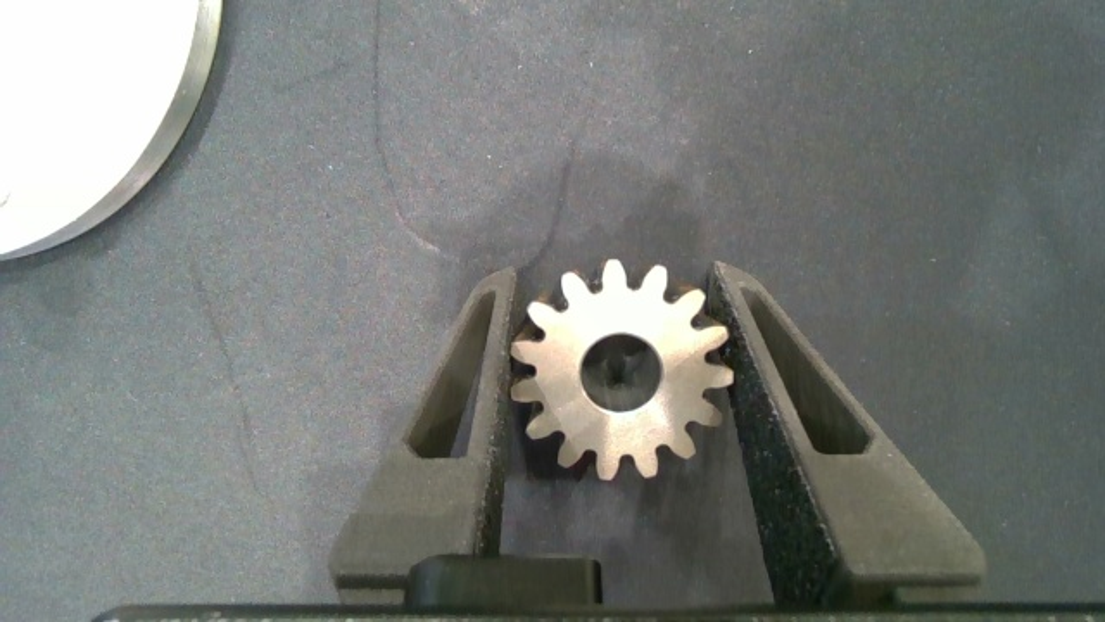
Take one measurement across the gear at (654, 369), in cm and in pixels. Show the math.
True span ≈ 3.4 cm
Edge pixels: (536, 369), (731, 369)
Span in the image = 731 − 536 = 195 px
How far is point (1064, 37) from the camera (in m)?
0.114
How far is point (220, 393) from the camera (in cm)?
13.2
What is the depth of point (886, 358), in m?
0.125
